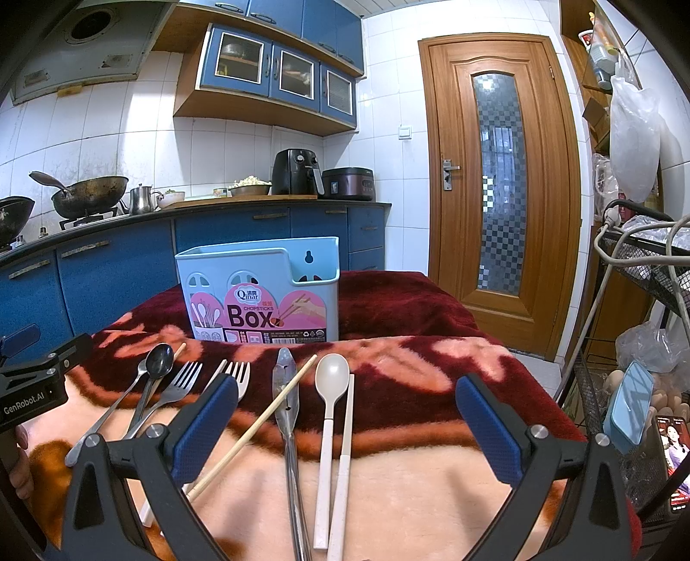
Give me the depth of point (544, 174).

949 millimetres

camera to the blue box at (263, 294) distance pls

263 millimetres

how far away is the blanket-covered tabletop at (410, 496) from the camera in this shot

107 millimetres

Let me know the depth of the crossing chopstick at (255, 424).

150 millimetres

